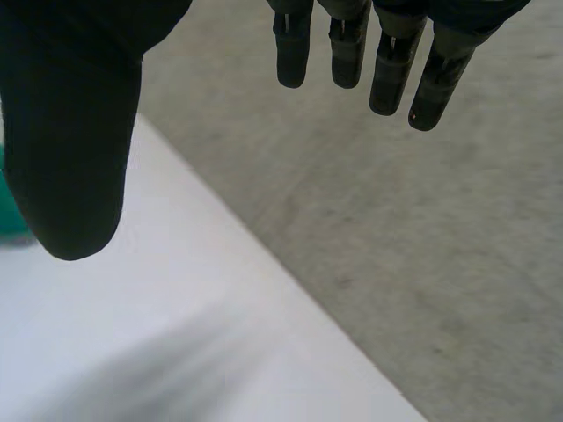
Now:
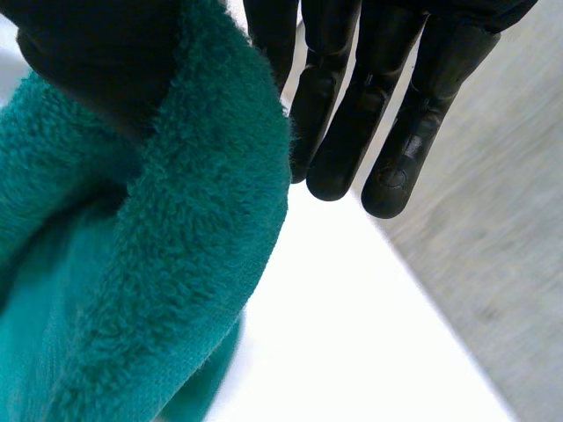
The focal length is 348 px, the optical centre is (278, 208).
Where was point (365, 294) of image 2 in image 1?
[234, 288]
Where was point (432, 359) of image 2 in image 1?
[303, 332]
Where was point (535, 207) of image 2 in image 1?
[362, 183]
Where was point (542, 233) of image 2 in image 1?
[370, 203]
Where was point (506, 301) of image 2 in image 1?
[354, 267]
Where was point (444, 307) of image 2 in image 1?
[309, 283]
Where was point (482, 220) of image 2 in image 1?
[326, 200]
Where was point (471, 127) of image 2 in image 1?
[305, 120]
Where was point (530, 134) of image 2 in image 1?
[349, 122]
